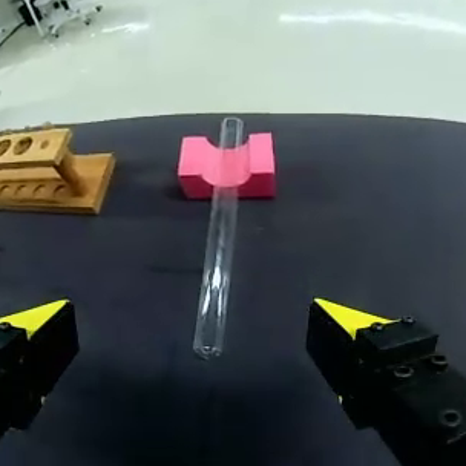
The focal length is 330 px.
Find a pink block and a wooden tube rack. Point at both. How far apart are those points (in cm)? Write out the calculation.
Pink block: pixel (206, 170), depth ~ 26.9 cm
Wooden tube rack: pixel (65, 178), depth ~ 28.3 cm
Gap in the image plane ~ 13.0 cm
Depth gap = 28.3 - 26.9 = 1.4 cm
Distance = sqrt(gap in the image plane**2 + depth gap**2) = sqrt(13.0**2 + 1.4**2) = 13.1 cm
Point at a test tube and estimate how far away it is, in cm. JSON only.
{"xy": [215, 285], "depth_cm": 24.2}
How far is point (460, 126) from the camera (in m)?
0.284
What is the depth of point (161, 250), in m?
0.269
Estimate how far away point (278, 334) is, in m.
0.212
